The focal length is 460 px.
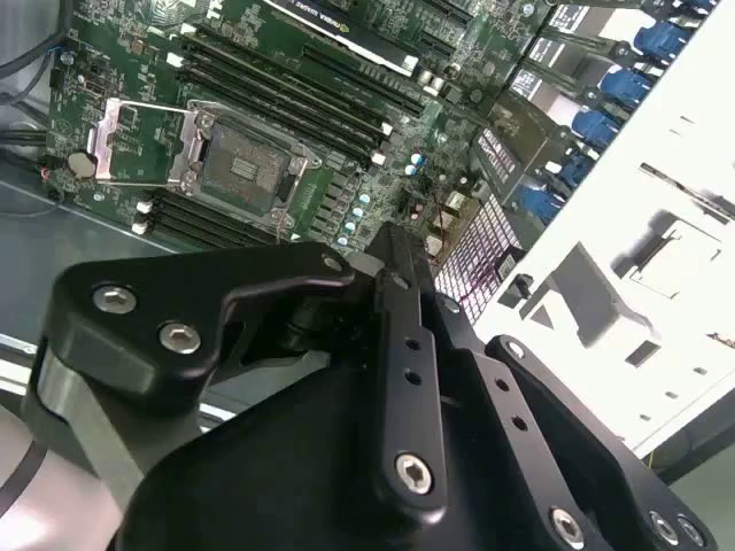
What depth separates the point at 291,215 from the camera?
1.198ft

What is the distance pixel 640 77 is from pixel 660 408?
43.6 centimetres

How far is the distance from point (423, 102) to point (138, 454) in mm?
300

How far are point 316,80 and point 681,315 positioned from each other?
0.392 metres

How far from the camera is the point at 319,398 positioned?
7.9 centimetres

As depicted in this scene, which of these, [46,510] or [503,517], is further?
[46,510]

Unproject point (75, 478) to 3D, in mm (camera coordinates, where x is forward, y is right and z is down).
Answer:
(398, -257, 182)

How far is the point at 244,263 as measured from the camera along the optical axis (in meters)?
0.095

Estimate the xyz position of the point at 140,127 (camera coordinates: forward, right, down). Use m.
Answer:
(0.332, -0.166, -0.107)

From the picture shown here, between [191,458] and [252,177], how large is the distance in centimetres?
31.2

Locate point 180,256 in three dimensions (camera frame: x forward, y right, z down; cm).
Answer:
(8.8, -3.6, -0.3)

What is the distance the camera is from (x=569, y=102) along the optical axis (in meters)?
0.322

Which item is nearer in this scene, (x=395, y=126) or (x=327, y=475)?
(x=327, y=475)

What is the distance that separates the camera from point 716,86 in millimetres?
314

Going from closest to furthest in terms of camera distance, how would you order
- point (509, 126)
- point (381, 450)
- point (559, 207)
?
point (381, 450) → point (559, 207) → point (509, 126)

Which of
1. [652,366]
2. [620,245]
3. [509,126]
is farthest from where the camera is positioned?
[652,366]

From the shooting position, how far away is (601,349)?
0.870 feet

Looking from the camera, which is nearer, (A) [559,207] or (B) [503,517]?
(B) [503,517]

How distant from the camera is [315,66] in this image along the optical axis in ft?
1.001

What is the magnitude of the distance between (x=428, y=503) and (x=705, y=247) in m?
0.413

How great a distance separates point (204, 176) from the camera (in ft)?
1.137

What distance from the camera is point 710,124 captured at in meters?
0.328

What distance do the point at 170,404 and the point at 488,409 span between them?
0.055 meters
